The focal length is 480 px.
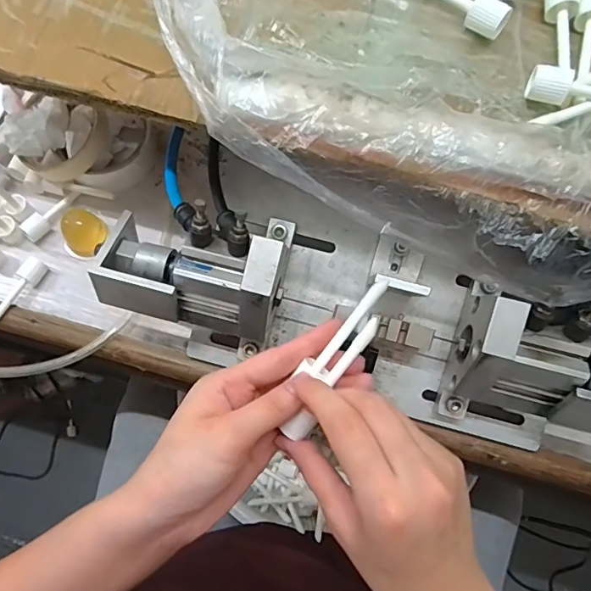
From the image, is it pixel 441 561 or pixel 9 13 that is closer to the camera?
pixel 441 561

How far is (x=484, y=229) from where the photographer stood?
280 millimetres

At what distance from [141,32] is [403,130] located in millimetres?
183

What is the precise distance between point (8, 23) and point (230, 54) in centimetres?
16.4

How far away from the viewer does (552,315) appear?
0.304m

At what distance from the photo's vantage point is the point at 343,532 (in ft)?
0.777

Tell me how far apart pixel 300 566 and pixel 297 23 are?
1.344 ft

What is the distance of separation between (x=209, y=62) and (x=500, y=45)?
18.0 centimetres

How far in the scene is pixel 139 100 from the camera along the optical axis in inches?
11.81

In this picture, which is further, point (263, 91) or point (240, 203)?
point (240, 203)

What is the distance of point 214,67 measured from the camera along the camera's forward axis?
0.883ft

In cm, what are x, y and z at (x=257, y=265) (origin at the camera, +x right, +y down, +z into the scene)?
(-2.5, -1.8, 31.0)

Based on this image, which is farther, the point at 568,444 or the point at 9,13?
the point at 568,444

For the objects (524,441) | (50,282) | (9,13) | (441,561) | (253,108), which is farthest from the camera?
(50,282)

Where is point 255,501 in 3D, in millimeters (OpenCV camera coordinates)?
(-45, 232, 524)

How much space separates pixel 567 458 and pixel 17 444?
3.636 ft

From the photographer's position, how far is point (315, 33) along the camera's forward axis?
0.315m

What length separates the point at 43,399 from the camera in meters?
1.057

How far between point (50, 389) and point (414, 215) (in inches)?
40.31

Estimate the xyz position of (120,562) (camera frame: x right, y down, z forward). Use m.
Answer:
(-0.092, 0.140, 0.239)

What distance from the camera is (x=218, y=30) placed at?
0.276m

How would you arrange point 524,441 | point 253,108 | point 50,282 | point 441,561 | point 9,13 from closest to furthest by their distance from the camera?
point 441,561
point 253,108
point 9,13
point 524,441
point 50,282

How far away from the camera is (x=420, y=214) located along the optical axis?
0.284 m
